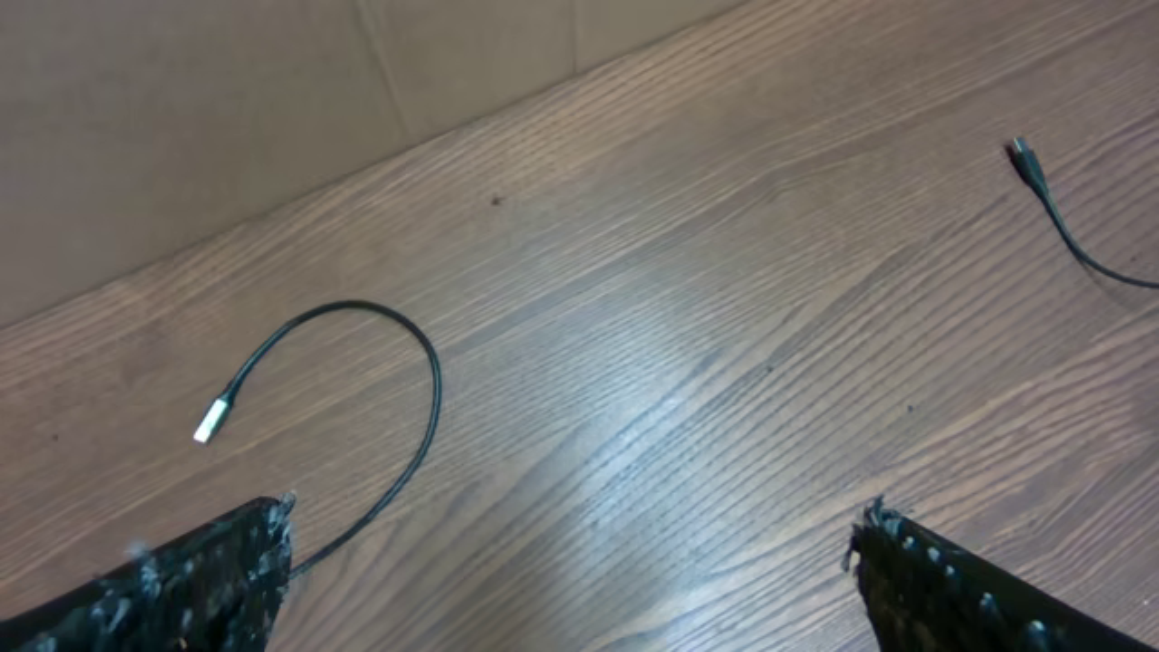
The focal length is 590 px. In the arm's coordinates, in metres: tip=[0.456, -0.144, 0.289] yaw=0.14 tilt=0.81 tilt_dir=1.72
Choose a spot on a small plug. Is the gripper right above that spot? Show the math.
Small plug: at (220, 410)
Where the gripper would land: (579, 541)
Error right in the image ≈ -0.244 m
Error up in the image ≈ 0.079 m
Image right, in the arm's axes = (cos(yaw), sin(yaw)) = (cos(0.14), sin(0.14)) = (0.990, 0.140)
Image up, in the arm's axes = (-sin(yaw), cos(yaw)) = (-0.140, 0.990)
Move = error right × image right + error up × image up = -0.244 × (0.990, 0.140) + 0.079 × (-0.140, 0.990) = (-0.253, 0.044) m
Target = tip + move = (0.456, -0.144) + (-0.253, 0.044) = (0.203, -0.100) m
Distance to move = √((-0.253)² + 0.044²) = 0.257 m
Lined up (within 0.02 m)? 0.257 ≥ 0.02, so no
